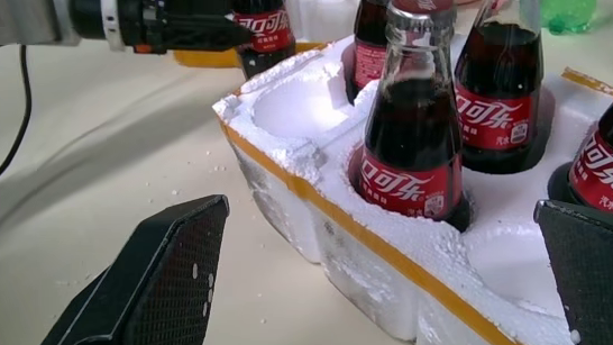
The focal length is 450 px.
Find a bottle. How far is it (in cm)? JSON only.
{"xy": [500, 65], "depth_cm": 22.7}
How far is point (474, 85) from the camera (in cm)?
23.8
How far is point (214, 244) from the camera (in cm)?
9.3
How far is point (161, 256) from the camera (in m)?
0.069
